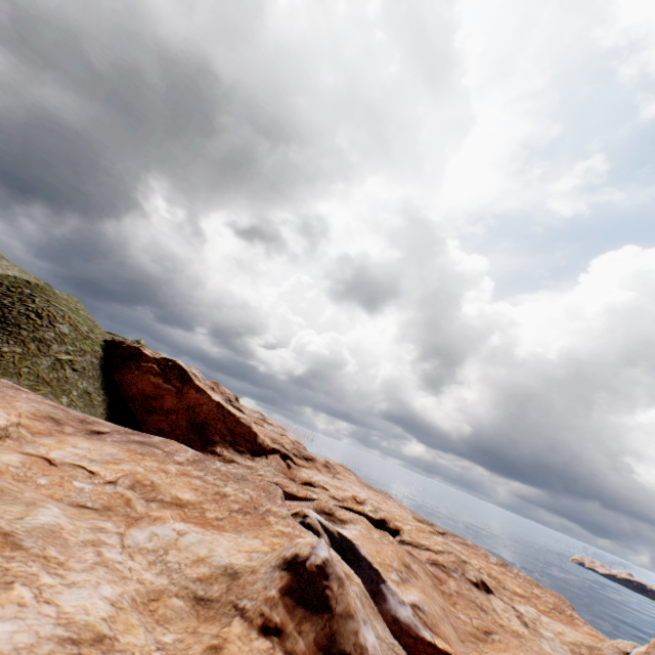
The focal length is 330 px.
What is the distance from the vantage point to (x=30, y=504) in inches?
524

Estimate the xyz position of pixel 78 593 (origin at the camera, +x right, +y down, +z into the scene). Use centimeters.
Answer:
(-735, 784, 966)

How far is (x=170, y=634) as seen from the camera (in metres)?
10.4

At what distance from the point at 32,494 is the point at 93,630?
364 inches

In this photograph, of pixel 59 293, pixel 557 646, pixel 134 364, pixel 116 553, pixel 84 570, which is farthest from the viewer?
pixel 59 293

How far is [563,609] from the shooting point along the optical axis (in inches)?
1631

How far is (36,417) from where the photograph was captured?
21688 millimetres

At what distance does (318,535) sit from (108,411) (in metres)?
26.1

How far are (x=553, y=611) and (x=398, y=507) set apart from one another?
68.1 feet

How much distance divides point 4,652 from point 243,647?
21.8 feet

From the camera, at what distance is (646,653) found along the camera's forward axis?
30391mm

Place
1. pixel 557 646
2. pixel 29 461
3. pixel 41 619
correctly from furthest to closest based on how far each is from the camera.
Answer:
pixel 557 646
pixel 29 461
pixel 41 619

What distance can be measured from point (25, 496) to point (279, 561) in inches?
441

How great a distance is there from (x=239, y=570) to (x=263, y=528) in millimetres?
5677

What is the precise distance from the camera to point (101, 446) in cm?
2219

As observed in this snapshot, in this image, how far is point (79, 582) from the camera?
10172mm

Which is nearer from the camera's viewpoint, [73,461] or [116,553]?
[116,553]

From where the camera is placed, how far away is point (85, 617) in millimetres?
8758

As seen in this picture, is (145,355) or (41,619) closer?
(41,619)

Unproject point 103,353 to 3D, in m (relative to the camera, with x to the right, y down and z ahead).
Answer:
(-27.33, 3.19, 40.03)

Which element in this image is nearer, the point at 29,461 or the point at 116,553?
the point at 116,553

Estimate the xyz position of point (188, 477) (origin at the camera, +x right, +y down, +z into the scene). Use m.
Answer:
(-9.32, 10.07, 22.00)

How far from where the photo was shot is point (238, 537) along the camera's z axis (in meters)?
17.6
